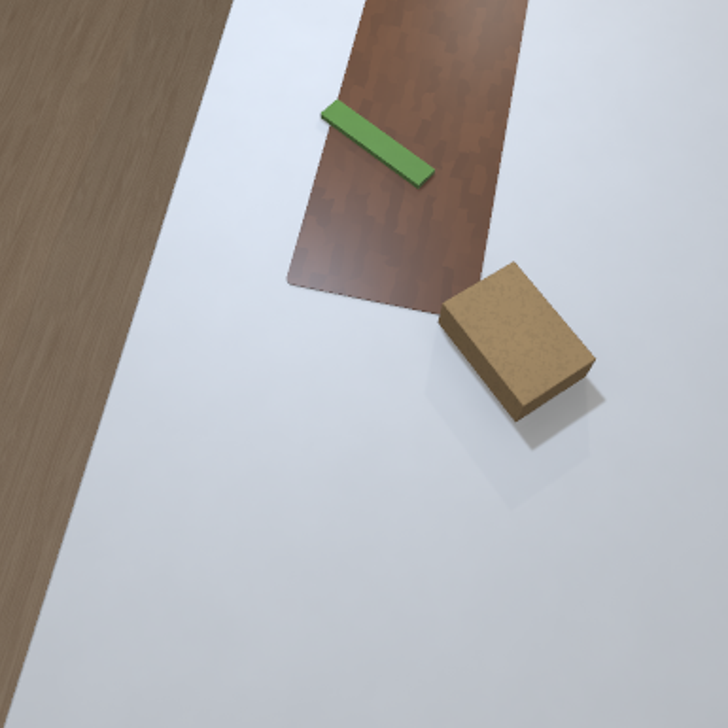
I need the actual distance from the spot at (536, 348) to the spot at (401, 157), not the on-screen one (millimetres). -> 293
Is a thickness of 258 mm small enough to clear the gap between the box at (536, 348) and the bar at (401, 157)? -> No
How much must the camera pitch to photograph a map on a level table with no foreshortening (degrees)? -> 25
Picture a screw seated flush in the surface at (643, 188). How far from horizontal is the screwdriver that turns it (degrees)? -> 90
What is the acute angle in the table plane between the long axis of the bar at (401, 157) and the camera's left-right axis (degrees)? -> 41
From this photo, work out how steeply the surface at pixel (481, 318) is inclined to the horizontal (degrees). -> 0
